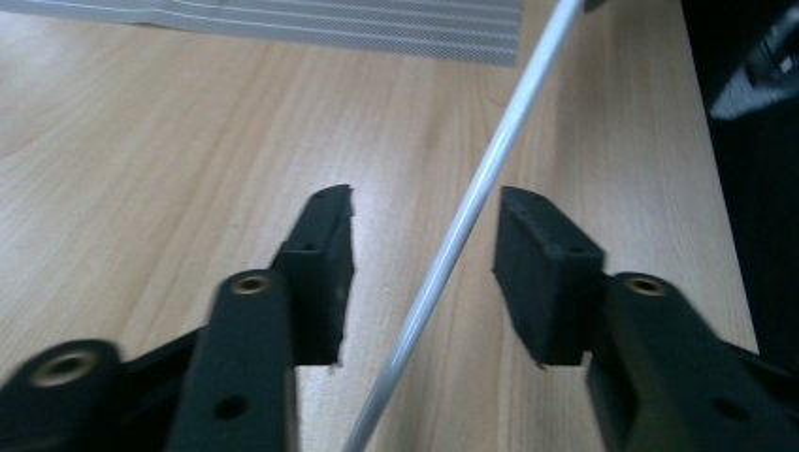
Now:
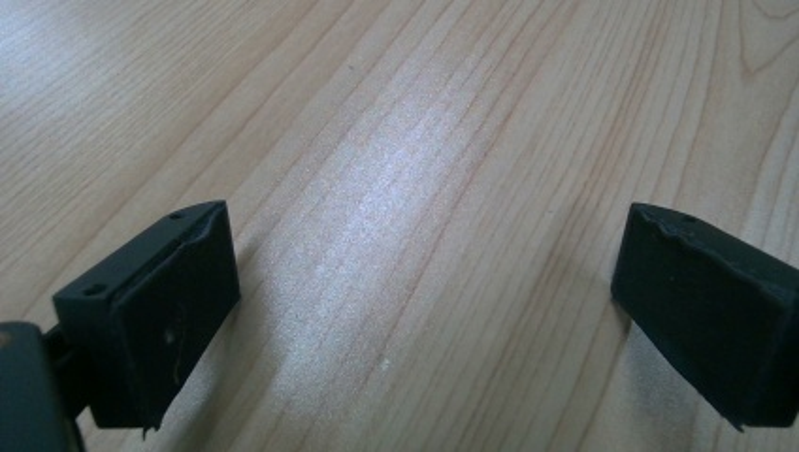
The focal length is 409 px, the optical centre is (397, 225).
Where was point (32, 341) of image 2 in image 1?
on the gripper
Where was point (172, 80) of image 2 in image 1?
[107, 274]
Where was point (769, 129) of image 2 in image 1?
[513, 181]
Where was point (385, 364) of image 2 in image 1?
[302, 423]
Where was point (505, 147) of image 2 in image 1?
hidden
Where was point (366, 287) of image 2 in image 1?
hidden
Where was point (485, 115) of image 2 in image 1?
hidden
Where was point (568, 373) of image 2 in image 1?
[418, 387]
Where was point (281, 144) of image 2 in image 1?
[198, 296]
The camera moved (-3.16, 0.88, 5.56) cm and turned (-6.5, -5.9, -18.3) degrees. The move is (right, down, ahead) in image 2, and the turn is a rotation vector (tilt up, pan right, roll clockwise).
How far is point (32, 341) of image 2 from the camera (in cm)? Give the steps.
Same point in image 1: it moves with the camera, so can't triangulate
Depth by eye ≈ 5.3 cm
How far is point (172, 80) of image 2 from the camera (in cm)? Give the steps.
Same point in image 1: (107, 274)
Lens distortion: small
With the camera's turn undone = (107, 274) rotated by (6.5, 5.9, 18.3) degrees = (171, 145)
Parallax in y = 145 - 80 = 65 px
Pixels from centre = 145 - 225 = -80 px
Depth = (focal length · move down - pixels from centre · move ahead) / parallax = (409 · 0.88 - (-80) · 5.56) / 65 = (359.92 - (-444.8)) / 65 = 804.72 / 65 = 12.4 cm
